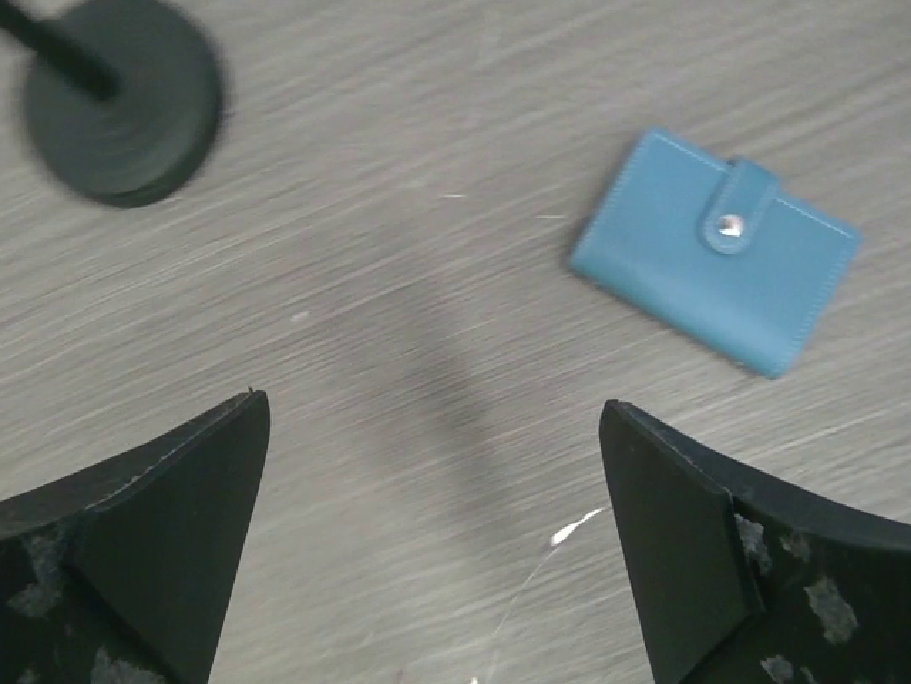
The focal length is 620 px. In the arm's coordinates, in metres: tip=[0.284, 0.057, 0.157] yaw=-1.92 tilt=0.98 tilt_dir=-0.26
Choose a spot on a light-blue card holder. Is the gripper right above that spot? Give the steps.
Light-blue card holder: at (702, 245)
Where the gripper would land: (476, 407)
Gap right in the picture: about 0.102 m
Gap up in the picture: about 0.071 m
Picture right, in the arm's axes = (cos(yaw), sin(yaw)) = (cos(-1.92), sin(-1.92)) = (-0.342, -0.940)
Picture up, in the arm's axes = (-sin(yaw), cos(yaw)) = (0.940, -0.342)
Move = gap right * picture right + gap up * picture up = 0.102 * (-0.342, -0.940) + 0.071 * (0.940, -0.342) = (0.032, -0.120) m
Target = tip + move = (0.284, 0.057) + (0.032, -0.120) = (0.316, -0.063) m
Distance to move = sqrt(0.032^2 + (-0.120)^2) = 0.124 m
Lined up (within 0.02 m)? 0.124 >= 0.02, so no
